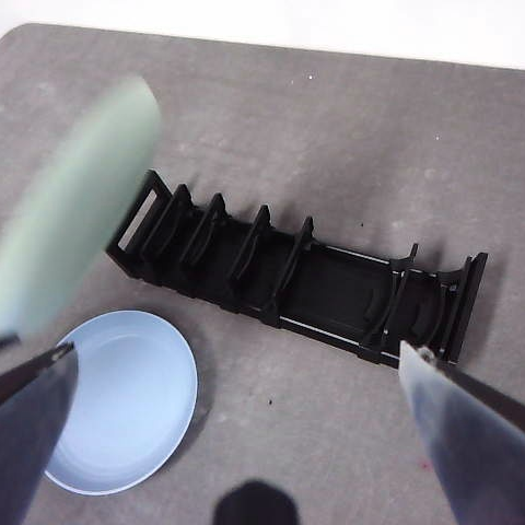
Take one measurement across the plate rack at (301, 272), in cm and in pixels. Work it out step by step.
True size ≈ 12.7 cm
Edges: (279, 328), (306, 217)
Size in pixels = √((306 − 279)² + (328 − 217)²) = 114 px
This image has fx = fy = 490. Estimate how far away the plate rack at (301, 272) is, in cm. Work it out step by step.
Depth = focal length × true size ÷ size in pixels = 490 × 12.7 ÷ 114 = 54.6 cm
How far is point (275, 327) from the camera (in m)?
0.560
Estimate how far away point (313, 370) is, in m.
0.529
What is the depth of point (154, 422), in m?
0.540
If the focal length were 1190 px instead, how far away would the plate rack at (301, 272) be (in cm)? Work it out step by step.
Depth = focal length × true size ÷ size in pixels = 1190 × 12.7 ÷ 114 = 132.6 cm
